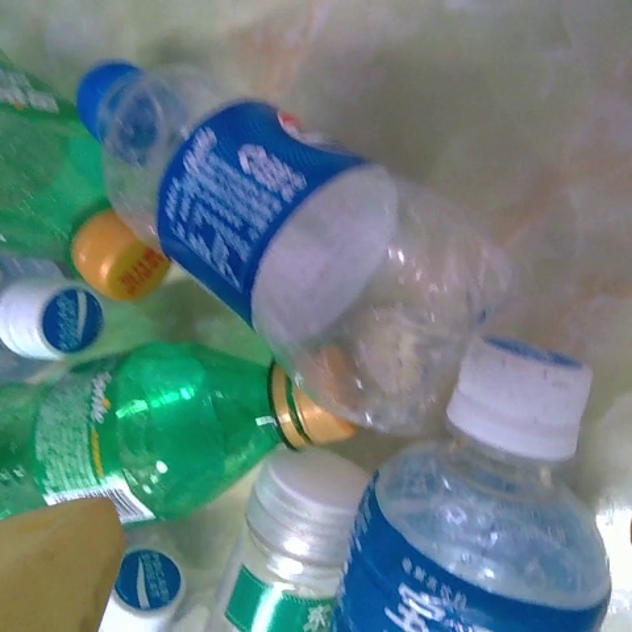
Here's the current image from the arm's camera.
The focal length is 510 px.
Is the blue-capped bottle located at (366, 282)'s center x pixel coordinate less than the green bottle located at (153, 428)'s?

No.

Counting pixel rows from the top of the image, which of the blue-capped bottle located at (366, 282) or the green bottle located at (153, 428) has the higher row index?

The green bottle.

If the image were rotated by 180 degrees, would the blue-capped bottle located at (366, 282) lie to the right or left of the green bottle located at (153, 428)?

Left.

